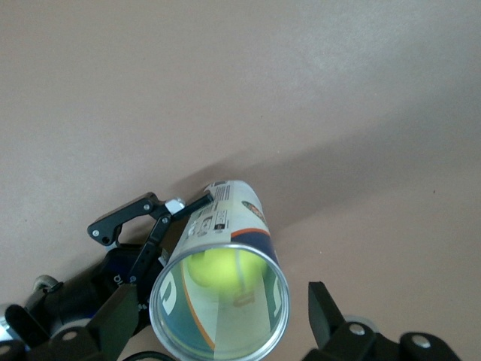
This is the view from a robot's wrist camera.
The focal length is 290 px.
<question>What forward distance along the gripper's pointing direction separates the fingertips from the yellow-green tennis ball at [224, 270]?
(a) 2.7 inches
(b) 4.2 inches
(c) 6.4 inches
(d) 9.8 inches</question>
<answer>a</answer>
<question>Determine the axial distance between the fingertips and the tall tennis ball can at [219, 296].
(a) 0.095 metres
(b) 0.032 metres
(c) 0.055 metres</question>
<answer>c</answer>
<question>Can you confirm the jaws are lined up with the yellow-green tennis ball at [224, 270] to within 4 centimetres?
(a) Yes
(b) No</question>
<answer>a</answer>
